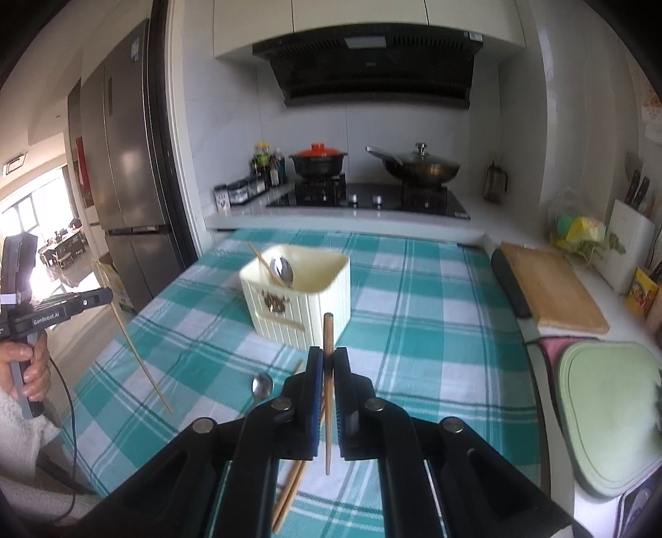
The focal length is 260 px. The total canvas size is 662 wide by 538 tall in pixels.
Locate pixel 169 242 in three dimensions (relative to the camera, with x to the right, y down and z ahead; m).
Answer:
(-0.711, -0.197, 0.981)

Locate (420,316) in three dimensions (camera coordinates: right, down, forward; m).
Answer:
(0.184, 0.060, 0.470)

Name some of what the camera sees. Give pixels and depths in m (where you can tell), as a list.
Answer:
- green mat (607, 410)
- spoon (260, 387): 0.348 m
- loose chopsticks (289, 488): 0.229 m
- wooden cutting board (550, 293)
- fridge (124, 165): 0.823 m

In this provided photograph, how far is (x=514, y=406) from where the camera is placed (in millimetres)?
276

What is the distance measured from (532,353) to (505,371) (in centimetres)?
5.8

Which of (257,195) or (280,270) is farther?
(257,195)

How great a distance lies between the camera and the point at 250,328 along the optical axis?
476mm

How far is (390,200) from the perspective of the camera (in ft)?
2.99

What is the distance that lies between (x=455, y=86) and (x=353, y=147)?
614mm

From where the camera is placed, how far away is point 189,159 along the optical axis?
0.77 m

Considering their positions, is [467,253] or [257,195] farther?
[257,195]

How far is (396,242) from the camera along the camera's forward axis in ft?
2.40

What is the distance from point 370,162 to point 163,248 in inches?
43.50

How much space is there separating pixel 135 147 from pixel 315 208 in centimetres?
87.2

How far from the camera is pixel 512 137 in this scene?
2.389ft

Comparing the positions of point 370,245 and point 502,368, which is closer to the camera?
point 502,368

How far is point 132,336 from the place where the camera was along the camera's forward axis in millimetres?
455

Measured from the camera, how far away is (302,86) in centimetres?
91.1
